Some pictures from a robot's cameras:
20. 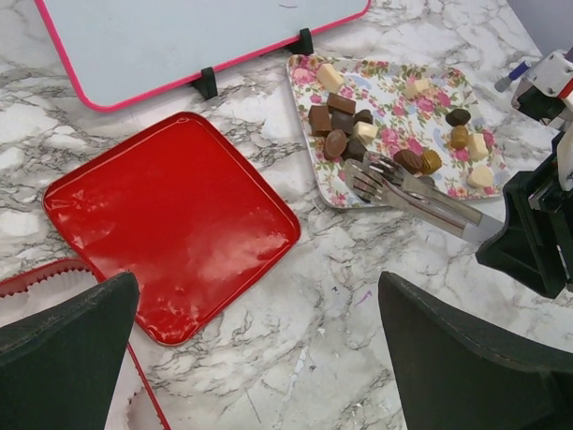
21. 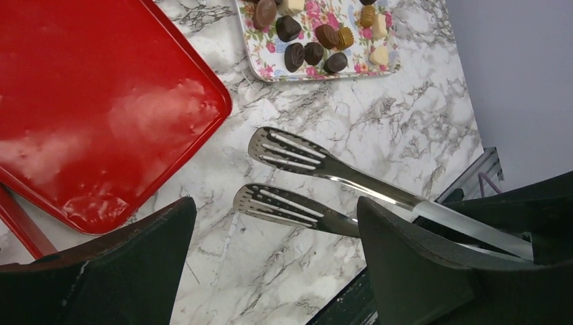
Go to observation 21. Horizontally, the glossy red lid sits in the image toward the left.
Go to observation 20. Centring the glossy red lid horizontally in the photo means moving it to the right.
